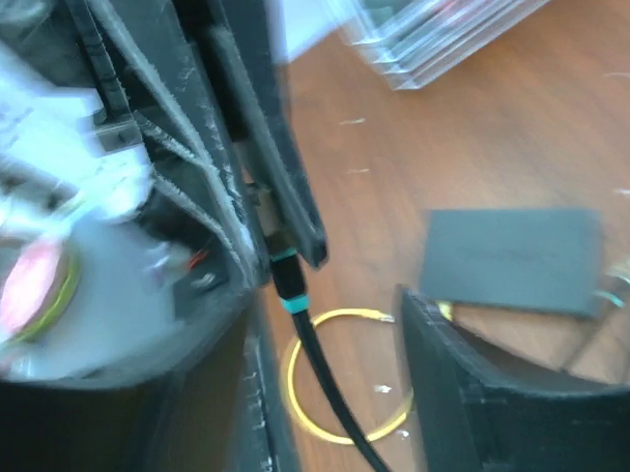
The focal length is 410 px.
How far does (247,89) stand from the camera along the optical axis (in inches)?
4.44

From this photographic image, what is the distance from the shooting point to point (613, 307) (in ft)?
1.134

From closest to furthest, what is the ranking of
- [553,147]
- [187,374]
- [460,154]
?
[187,374], [553,147], [460,154]

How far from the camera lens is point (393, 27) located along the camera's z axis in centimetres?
54.5

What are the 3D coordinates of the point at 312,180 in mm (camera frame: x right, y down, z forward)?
(-3, -79, 585)

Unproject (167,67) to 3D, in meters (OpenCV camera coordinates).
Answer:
(-0.038, -0.044, 0.107)

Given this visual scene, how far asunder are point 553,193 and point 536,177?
2.5cm

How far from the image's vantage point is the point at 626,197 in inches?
14.65

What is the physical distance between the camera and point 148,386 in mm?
64

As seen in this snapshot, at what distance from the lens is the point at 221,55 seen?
0.114 metres

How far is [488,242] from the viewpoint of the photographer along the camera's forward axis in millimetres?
418

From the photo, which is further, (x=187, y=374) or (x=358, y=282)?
(x=358, y=282)

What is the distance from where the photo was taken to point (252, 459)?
0.469 m

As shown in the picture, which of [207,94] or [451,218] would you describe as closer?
[207,94]

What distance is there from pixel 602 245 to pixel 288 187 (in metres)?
0.376

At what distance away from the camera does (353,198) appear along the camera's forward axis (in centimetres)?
53.5

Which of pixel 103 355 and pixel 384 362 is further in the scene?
pixel 103 355

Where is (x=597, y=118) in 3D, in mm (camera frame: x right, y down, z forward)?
(293, -122, 412)

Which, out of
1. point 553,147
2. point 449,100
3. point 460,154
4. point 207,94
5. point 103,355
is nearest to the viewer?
point 207,94

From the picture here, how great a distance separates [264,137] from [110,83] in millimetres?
65

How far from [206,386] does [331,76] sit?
24.62 inches

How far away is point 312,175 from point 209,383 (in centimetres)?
51.0

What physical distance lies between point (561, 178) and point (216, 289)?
448 mm
